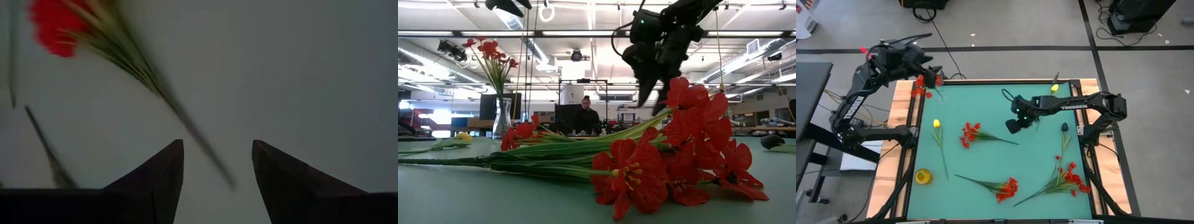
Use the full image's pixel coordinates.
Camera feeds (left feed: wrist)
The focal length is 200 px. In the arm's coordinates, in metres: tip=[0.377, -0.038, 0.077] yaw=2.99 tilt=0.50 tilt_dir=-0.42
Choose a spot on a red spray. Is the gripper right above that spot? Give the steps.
Red spray: pixel (53, 22)
Where the gripper would land: (254, 117)
Gap right in the image ~ -0.217 m
Gap up in the image ~ 0.089 m
Image right, in the arm's axes = (cos(yaw), sin(yaw)) = (cos(2.99), sin(2.99)) = (-0.989, 0.151)
Image up, in the arm's axes = (-sin(yaw), cos(yaw)) = (-0.151, -0.989)
Move = gap right * image right + gap up * image up = -0.217 * (-0.989, 0.151) + 0.089 * (-0.151, -0.989) = (0.201, -0.121) m
Target = tip + move = (0.377, -0.038) + (0.201, -0.121) = (0.578, -0.159) m
Length of the move = sqrt(0.201**2 + (-0.121)**2) = 0.235 m
Lined up (within 0.02 m)? 0.235 >= 0.02, so no
